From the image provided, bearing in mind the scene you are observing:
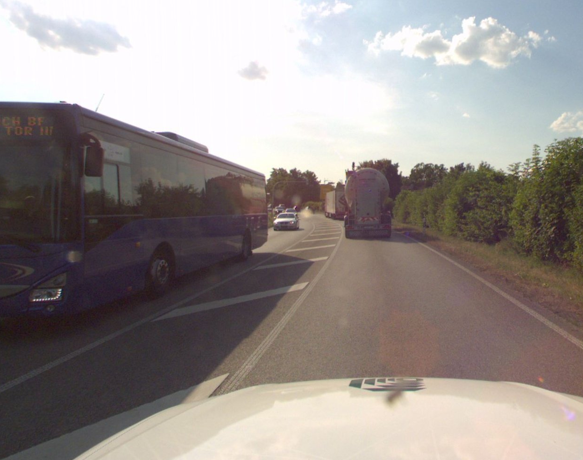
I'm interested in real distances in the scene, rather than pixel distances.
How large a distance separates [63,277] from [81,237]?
0.59 meters

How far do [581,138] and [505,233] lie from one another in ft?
21.5

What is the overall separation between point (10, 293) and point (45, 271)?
62 cm

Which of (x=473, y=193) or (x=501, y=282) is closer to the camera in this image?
(x=501, y=282)

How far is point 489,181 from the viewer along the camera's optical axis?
1903 centimetres

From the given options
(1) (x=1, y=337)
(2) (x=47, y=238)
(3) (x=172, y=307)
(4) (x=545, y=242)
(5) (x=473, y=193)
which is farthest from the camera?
(5) (x=473, y=193)

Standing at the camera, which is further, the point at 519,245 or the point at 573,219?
the point at 519,245

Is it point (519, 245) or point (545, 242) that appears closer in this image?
point (545, 242)

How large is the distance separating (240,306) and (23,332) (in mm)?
2790

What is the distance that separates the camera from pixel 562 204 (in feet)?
35.1

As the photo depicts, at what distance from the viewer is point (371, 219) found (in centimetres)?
2360

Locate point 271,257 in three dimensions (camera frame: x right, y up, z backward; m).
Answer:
(-0.54, -0.89, -15.57)

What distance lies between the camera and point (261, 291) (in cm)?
903

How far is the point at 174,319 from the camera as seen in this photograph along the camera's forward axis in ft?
23.0

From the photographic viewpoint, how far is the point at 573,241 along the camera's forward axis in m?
10.5

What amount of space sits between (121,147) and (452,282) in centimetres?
642

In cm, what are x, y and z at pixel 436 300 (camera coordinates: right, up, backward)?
(244, -116, -730)

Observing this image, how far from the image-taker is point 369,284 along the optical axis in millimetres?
9240

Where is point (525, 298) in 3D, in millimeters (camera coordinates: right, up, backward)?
(3885, -1144, -6966)

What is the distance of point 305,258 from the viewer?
15.1 metres

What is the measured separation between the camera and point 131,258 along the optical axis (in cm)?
751

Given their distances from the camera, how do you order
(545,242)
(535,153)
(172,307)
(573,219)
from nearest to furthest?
1. (172,307)
2. (573,219)
3. (545,242)
4. (535,153)

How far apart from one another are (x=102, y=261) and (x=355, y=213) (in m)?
18.0
